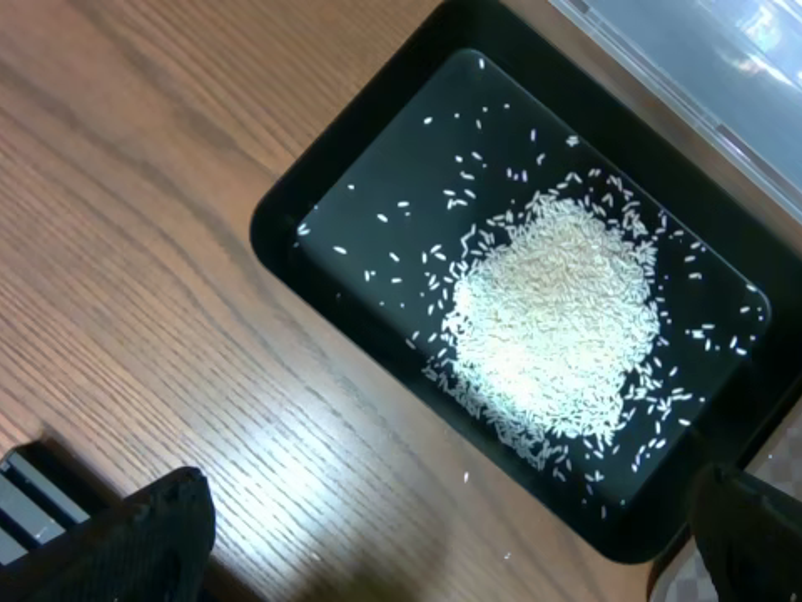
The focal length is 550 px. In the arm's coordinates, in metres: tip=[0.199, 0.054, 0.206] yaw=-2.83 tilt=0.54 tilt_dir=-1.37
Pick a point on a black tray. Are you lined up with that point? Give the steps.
Black tray: at (475, 57)
Where the gripper would land: (421, 391)
Offset right in the image ≈ 0.030 m
Offset up in the image ≈ 0.198 m
Image right, in the arm's axes = (cos(yaw), sin(yaw)) = (cos(-2.83), sin(-2.83)) = (-0.952, -0.307)
Image up, in the arm's axes = (-sin(yaw), cos(yaw)) = (0.307, -0.952)
Move = offset right * image right + offset up * image up = 0.030 * (-0.952, -0.307) + 0.198 * (0.307, -0.952) = (0.032, -0.198) m
New position = tip + move = (0.199, 0.054) + (0.032, -0.198) = (0.231, -0.144) m
Distance to move = sqrt(0.032^2 + (-0.198)^2) = 0.201 m
Lined up (within 0.02 m)? 0.201 >= 0.02, so no
